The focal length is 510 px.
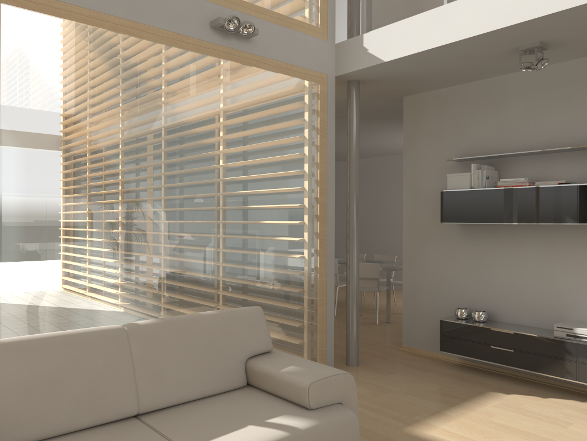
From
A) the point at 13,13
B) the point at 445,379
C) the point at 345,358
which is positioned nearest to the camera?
the point at 13,13

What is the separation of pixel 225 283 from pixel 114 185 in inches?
44.0

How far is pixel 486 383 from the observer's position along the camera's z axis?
430 cm

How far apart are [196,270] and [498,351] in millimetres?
2638

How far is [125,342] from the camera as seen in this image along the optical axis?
251 cm

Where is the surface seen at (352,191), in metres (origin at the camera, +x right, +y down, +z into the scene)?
(0.56, -0.27, 4.79)

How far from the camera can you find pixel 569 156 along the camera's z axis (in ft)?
13.8

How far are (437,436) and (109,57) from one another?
3224 millimetres

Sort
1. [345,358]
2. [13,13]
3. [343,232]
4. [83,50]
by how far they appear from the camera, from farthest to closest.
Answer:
[343,232] → [345,358] → [83,50] → [13,13]

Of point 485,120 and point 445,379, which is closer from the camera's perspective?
point 445,379

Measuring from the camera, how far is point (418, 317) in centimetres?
529

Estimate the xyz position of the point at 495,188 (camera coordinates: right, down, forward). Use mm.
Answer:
(1733, -273, 4359)

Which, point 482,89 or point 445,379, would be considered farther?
point 482,89

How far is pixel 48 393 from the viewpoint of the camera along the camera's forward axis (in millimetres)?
2214

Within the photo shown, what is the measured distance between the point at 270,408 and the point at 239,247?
64.2 inches

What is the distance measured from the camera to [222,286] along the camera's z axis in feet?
12.7

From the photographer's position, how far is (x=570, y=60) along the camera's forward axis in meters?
4.18

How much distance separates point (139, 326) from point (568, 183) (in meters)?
3.41

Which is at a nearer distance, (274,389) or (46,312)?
(274,389)

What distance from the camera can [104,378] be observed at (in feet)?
7.81

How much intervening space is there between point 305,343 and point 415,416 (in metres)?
1.19

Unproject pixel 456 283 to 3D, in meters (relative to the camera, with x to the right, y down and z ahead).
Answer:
(1.59, 0.61, 4.96)

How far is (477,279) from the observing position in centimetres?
480
